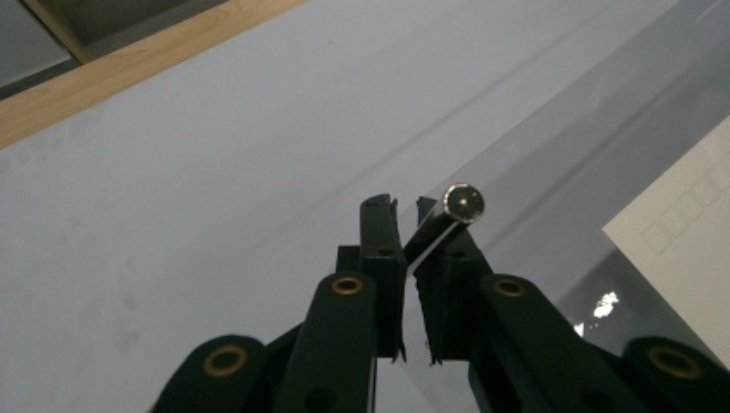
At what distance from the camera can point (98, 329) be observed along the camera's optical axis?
0.201 metres

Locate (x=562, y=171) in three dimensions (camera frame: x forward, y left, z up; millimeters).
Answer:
(235, -124, 22)

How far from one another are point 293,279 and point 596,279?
16.6 cm

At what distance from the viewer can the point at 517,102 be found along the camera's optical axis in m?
0.263

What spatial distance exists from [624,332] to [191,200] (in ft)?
0.839

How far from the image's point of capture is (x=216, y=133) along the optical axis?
0.262 m

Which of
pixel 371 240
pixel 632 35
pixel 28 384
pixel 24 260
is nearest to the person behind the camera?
pixel 371 240

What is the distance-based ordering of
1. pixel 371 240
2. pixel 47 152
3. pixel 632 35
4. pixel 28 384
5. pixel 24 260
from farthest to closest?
pixel 632 35 > pixel 47 152 > pixel 24 260 > pixel 28 384 > pixel 371 240

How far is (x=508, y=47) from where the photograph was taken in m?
0.289

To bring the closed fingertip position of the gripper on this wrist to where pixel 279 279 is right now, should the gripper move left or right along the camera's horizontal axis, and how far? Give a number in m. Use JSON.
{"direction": "left", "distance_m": 0.058}

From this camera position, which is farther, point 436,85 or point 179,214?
point 436,85

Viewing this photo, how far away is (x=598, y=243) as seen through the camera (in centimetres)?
21.1

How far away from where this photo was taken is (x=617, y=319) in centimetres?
19.1

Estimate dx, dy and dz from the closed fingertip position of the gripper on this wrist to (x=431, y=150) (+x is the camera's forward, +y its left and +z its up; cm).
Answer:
(13.3, -3.4, 4.5)

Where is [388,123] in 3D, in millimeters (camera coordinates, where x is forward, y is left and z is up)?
(259, -16, 58)

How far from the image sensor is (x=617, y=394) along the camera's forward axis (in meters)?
0.048

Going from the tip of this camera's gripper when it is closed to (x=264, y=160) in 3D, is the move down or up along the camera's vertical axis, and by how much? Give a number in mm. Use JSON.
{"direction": "up", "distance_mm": 38}

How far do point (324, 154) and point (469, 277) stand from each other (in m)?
0.185

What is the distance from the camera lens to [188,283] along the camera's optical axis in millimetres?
211

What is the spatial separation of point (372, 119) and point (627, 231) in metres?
0.171

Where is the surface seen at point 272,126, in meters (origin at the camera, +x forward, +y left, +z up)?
(0.262, 0.065, 0.056)

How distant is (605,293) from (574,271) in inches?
0.72

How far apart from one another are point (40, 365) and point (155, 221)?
9.2 centimetres

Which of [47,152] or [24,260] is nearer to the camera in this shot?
[24,260]

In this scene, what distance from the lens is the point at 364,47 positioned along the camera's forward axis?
0.296 m

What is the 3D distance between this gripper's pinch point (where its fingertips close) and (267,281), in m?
0.121

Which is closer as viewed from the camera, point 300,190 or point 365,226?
point 365,226
